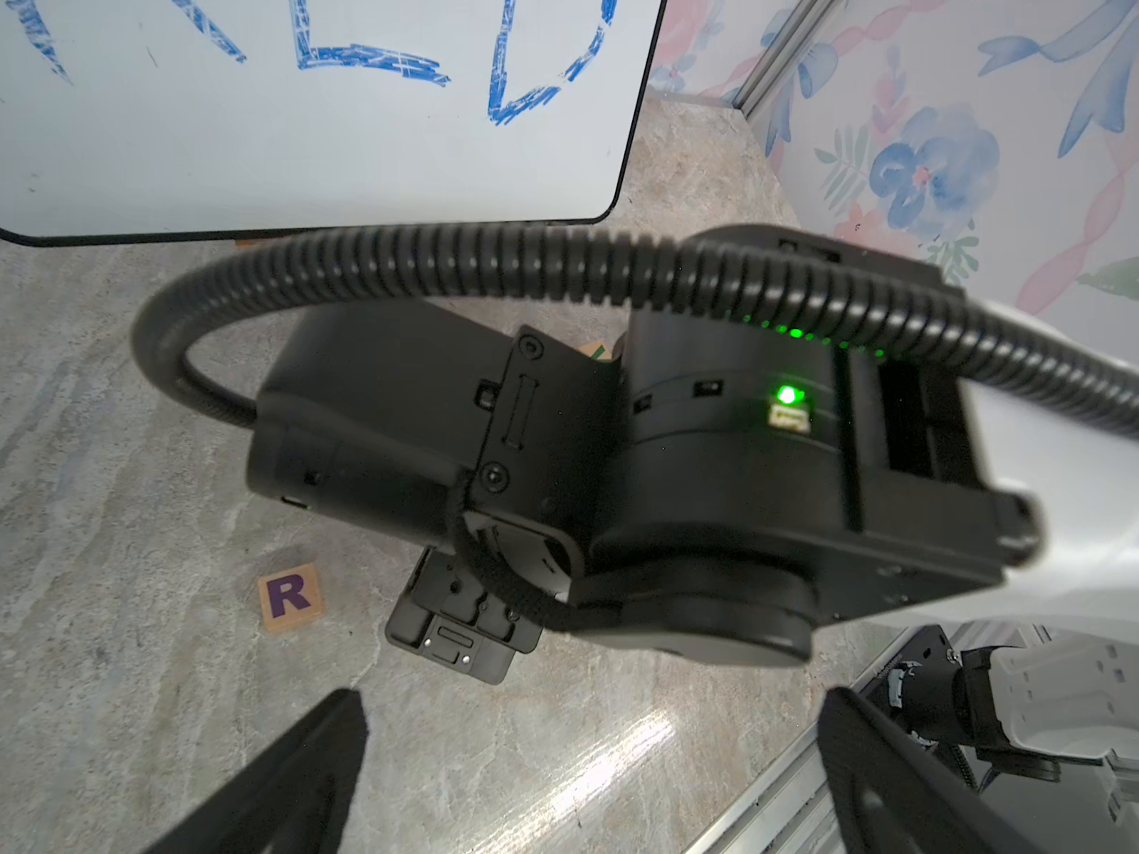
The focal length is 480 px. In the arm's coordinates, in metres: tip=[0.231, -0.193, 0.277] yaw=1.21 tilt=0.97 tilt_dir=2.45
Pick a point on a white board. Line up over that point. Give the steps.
White board: pixel (132, 119)
Where the gripper would land: (423, 679)
Gap right in the image: about -0.196 m
Gap up in the image: about 0.253 m
Image right, in the arm's axes = (cos(yaw), sin(yaw)) = (cos(1.21), sin(1.21)) = (0.353, 0.936)
Image up, in the arm's axes = (-sin(yaw), cos(yaw)) = (-0.936, 0.353)
Move = gap right * image right + gap up * image up = -0.196 * (0.353, 0.936) + 0.253 * (-0.936, 0.353) = (-0.306, -0.094) m
New position = tip + move = (0.231, -0.193) + (-0.306, -0.094) = (-0.075, -0.287) m
Distance to move = sqrt((-0.306)^2 + (-0.094)^2) = 0.320 m
Already lined up (within 0.02 m)? 0.320 >= 0.02, so no
